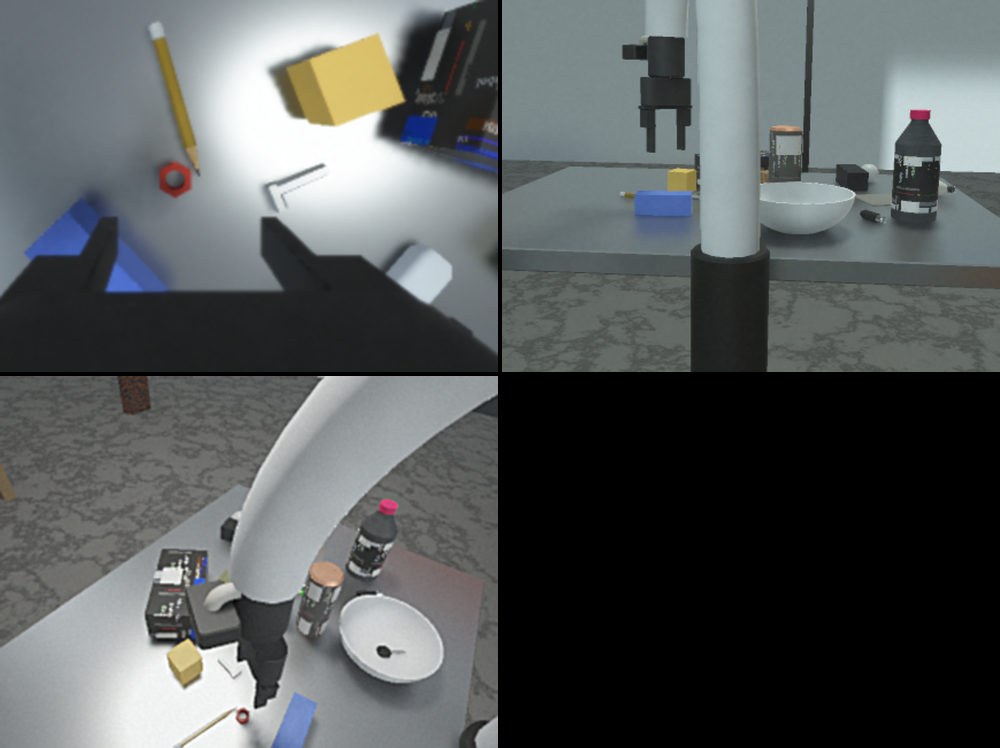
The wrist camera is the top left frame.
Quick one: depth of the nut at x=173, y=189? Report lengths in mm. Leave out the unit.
228
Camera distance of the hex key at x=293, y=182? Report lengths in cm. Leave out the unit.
24.2
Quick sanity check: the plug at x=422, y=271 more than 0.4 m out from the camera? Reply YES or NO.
NO
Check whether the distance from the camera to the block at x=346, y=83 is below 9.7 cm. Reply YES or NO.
NO
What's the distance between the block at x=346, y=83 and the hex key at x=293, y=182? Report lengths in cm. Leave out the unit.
7.0
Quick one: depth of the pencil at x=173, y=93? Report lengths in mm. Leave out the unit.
213
